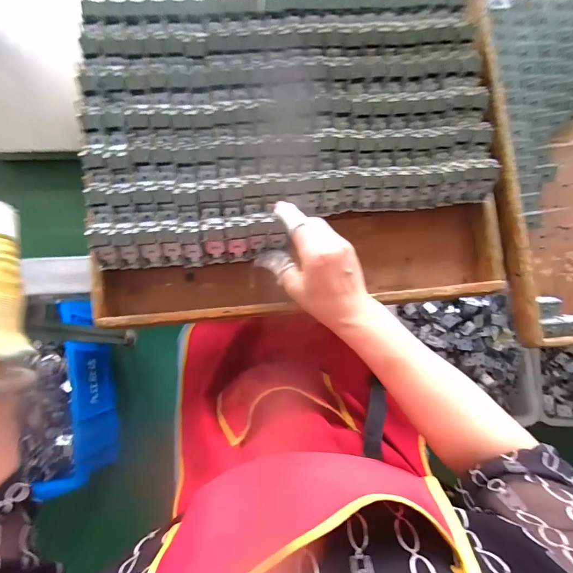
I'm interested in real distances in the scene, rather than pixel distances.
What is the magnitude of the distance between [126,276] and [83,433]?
2.591 ft

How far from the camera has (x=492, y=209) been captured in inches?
17.40

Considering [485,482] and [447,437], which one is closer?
[485,482]

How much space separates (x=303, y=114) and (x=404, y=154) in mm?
132

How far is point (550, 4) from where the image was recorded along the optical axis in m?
0.511

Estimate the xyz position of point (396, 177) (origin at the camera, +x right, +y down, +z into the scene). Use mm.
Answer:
(131, -127, 416)

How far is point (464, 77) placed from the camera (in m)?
0.437

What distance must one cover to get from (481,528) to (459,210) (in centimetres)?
36.6

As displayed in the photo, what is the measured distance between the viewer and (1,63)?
0.509 meters

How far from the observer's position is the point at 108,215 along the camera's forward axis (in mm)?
395

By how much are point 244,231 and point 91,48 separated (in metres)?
0.281

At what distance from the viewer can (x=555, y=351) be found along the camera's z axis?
941 millimetres

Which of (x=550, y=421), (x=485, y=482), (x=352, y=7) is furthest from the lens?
(x=550, y=421)

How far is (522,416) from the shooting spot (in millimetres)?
914

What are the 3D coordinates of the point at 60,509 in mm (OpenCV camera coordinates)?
(-588, 580, 824)

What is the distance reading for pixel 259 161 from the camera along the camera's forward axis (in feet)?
1.375

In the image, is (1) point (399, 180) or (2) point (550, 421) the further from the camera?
(2) point (550, 421)

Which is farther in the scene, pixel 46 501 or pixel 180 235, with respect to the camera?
pixel 46 501

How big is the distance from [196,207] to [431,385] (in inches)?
12.67

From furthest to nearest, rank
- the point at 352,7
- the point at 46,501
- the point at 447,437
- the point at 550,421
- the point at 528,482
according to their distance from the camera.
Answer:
1. the point at 550,421
2. the point at 46,501
3. the point at 352,7
4. the point at 447,437
5. the point at 528,482

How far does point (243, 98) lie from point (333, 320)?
29.1 centimetres

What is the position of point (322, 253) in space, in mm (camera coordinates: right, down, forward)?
(35, -30, 329)

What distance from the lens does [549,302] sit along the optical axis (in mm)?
422
